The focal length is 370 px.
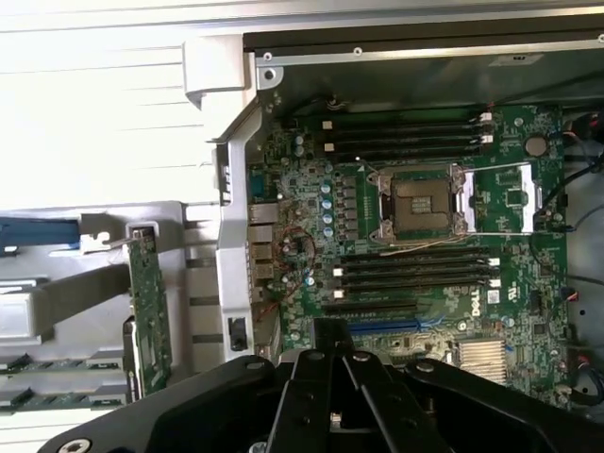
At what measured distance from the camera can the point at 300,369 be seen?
10.3cm

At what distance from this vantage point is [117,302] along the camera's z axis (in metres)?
0.375

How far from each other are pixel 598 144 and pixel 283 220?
318 mm

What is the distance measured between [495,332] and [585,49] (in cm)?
25.6

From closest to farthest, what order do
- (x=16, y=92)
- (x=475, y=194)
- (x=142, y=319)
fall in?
(x=142, y=319)
(x=475, y=194)
(x=16, y=92)

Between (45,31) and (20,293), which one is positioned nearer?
(20,293)

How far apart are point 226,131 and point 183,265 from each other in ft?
0.673

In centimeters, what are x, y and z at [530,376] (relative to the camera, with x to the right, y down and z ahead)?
(22.7, 14.4, 36.4)

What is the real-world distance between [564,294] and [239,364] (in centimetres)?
37.5

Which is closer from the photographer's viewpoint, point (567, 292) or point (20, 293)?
point (20, 293)

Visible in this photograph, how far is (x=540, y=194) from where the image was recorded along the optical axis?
0.294m

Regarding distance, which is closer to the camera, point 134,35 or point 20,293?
point 20,293

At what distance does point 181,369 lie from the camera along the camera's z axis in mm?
377

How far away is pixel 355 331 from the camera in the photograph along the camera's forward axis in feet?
1.176

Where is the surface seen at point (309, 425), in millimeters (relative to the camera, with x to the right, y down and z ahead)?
(2, 40, 75)

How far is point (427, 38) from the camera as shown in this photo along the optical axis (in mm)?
205

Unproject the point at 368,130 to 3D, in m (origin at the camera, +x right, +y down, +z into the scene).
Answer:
(0.064, -0.095, 0.351)

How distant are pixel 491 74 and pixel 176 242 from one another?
311 mm

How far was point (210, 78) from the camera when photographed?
0.669 ft

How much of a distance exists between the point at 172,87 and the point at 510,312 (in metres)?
0.404

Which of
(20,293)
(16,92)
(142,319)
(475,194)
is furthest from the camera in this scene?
(16,92)

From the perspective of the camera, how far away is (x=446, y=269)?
1.166 feet

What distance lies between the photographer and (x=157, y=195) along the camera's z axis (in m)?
0.379
